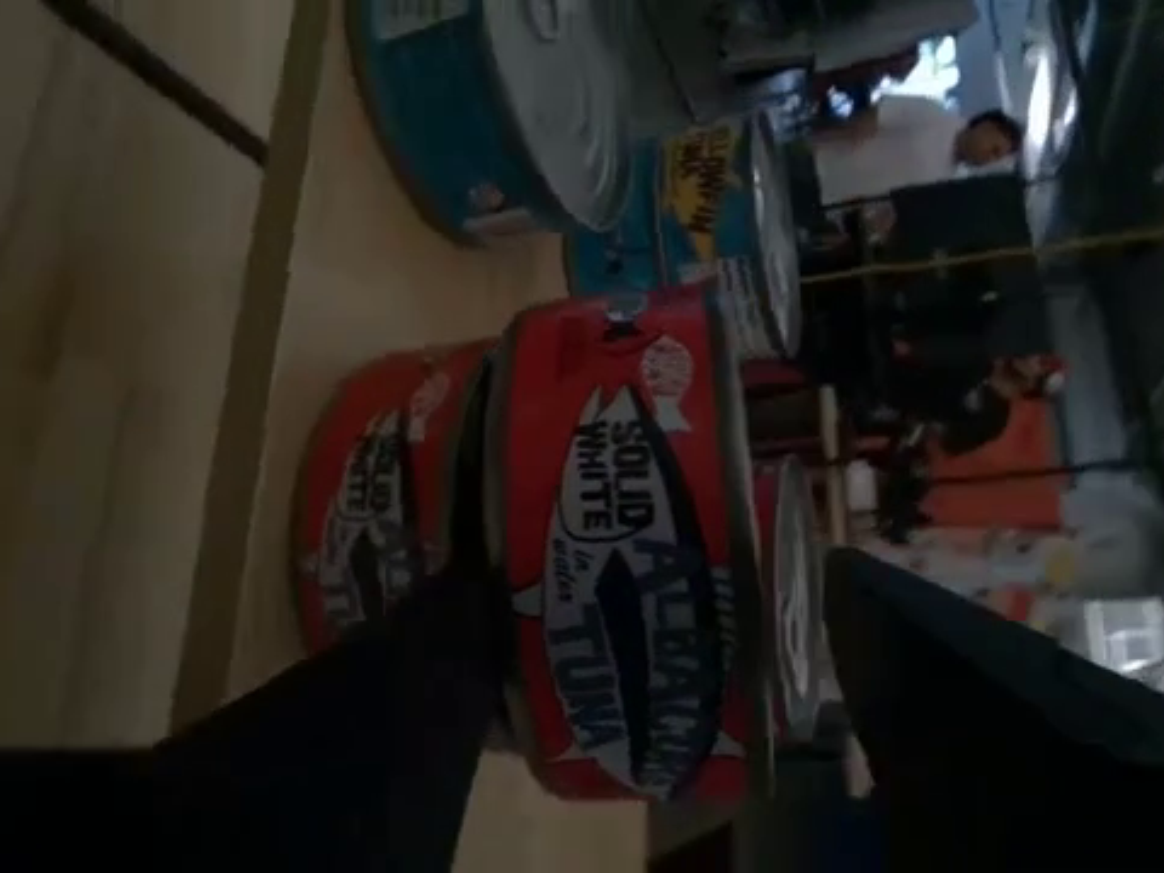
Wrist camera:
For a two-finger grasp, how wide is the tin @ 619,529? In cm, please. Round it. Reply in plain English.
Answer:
I'd put it at 4 centimetres.
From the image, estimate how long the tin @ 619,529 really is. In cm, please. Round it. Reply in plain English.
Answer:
7 centimetres, roughly.
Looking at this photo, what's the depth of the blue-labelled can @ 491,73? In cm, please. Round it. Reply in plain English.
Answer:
About 16 centimetres.
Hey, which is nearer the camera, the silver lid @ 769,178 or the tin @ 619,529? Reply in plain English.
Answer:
The tin sits closer.
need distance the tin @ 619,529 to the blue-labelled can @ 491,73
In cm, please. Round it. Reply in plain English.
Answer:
About 10 centimetres apart.
